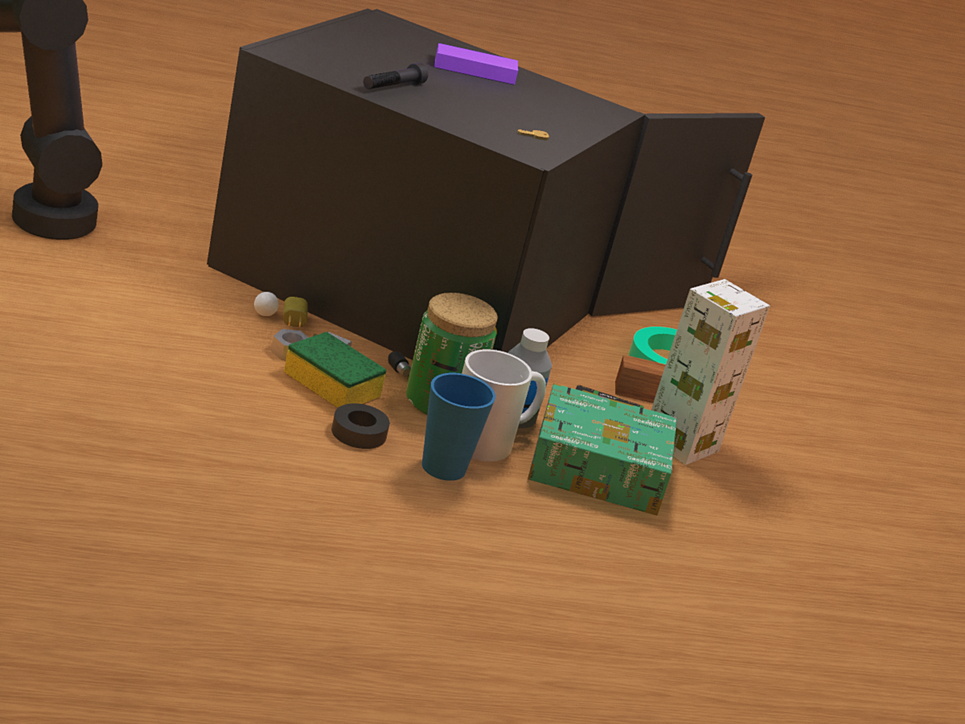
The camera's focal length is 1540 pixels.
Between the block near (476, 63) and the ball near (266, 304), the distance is 40 centimeters.
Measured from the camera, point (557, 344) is 197 centimeters away.
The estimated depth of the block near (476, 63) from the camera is 190 centimeters.
